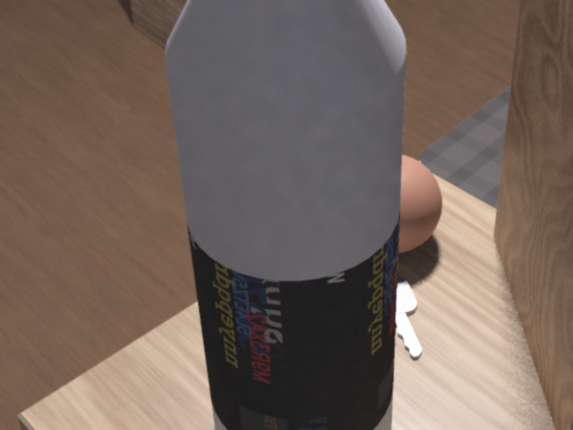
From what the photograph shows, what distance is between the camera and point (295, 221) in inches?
16.26

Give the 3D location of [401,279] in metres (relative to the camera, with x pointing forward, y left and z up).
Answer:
(0.643, -0.065, -0.036)

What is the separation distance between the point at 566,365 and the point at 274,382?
0.149 m

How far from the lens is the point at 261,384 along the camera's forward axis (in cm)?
48.1

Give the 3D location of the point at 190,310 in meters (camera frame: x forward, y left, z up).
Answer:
(0.636, 0.054, -0.053)

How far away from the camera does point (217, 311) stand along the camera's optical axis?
46.6 centimetres

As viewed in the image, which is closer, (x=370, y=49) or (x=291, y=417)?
(x=370, y=49)

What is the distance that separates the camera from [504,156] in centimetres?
62.4

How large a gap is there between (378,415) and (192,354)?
13.3cm

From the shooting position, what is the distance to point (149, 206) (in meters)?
1.751

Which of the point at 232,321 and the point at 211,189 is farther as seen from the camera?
the point at 232,321

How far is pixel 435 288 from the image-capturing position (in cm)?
64.1

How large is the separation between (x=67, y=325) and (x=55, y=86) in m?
0.572

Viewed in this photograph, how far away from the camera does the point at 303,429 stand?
0.498 m

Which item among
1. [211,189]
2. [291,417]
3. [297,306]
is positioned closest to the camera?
[211,189]

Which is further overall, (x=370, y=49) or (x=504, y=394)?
(x=504, y=394)

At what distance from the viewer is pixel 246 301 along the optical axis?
17.64 inches

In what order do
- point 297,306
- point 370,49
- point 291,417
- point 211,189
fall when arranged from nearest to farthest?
point 370,49 → point 211,189 → point 297,306 → point 291,417

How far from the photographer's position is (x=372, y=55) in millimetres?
389

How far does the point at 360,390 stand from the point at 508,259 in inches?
7.02

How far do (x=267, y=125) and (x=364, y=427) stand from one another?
18.7 centimetres

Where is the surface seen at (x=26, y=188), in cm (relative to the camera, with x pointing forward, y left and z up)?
(179.3, 41.1, 4.2)

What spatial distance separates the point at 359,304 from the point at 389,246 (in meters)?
0.026
